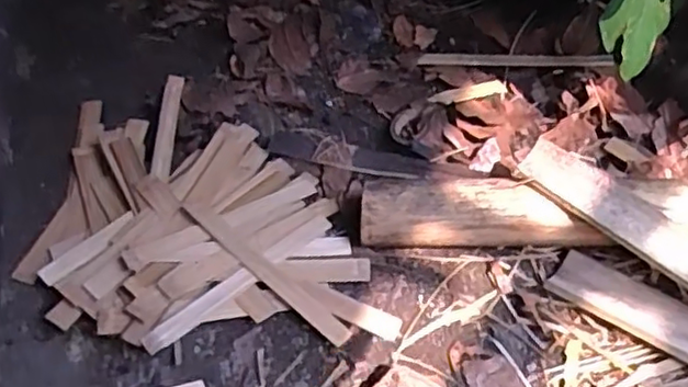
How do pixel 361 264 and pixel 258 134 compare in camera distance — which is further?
pixel 258 134

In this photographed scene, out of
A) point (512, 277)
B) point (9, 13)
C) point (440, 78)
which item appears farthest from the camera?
point (9, 13)

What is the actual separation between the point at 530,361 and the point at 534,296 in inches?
2.91

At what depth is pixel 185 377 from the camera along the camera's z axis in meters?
0.718

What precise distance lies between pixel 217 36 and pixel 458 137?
1.394 feet

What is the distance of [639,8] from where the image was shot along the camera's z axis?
2.418 ft

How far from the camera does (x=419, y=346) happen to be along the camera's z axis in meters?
0.712

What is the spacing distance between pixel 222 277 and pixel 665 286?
451 millimetres

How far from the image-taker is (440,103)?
90.6 centimetres

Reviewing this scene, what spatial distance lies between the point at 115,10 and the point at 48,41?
0.652 feet

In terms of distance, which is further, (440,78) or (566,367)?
(440,78)

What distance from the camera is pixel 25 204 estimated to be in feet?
2.903

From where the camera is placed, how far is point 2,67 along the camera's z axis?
41.06 inches

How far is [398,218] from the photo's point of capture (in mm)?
747

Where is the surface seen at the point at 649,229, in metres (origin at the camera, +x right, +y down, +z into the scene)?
(0.296, 0.035, 0.686)

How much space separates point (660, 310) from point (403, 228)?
0.263 metres

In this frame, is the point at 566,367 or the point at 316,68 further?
the point at 316,68

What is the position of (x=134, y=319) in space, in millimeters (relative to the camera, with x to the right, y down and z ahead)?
(-203, 122, 724)

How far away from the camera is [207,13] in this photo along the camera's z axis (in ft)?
3.716

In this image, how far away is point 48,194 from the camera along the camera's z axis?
0.892 meters

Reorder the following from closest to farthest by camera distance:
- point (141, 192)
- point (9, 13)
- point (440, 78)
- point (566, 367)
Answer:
point (566, 367)
point (141, 192)
point (440, 78)
point (9, 13)

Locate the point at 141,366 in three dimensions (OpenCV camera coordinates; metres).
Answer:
(-0.199, 0.170, 0.736)

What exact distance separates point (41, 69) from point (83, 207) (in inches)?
12.12
